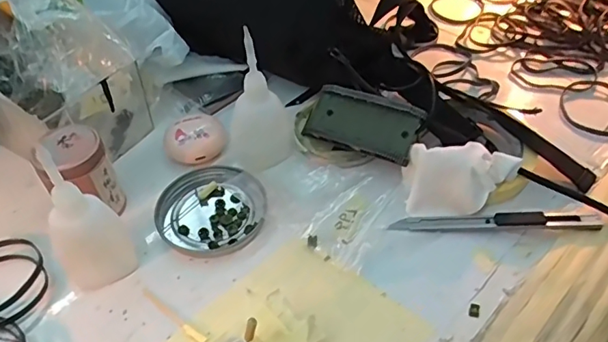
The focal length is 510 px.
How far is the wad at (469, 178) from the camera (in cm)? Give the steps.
Edges: (401, 167), (520, 165)
Physical span ≈ 8.5 cm
Span in the image = √((520 - 401)² + (167 - 165)²) = 119 px
Depth = focal length × physical span / span in the image = 510 × 8.5 / 119 = 36.4 cm
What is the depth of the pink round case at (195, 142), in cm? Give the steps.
Edges: (163, 139), (227, 139)
Physical span ≈ 5.2 cm
Span in the image = 227 - 163 = 64 px
Depth = focal length × physical span / span in the image = 510 × 5.2 / 64 = 41.4 cm
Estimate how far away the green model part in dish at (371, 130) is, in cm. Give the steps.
Edges: (313, 108), (416, 140)
Physical span ≈ 8.4 cm
Span in the image = √((416 - 313)² + (140 - 108)²) = 108 px
Depth = focal length × physical span / span in the image = 510 × 8.4 / 108 = 39.7 cm
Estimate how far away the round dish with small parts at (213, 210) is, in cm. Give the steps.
Edges: (154, 211), (266, 211)
Physical span ≈ 8.2 cm
Span in the image = 266 - 154 = 112 px
Depth = focal length × physical span / span in the image = 510 × 8.2 / 112 = 37.3 cm
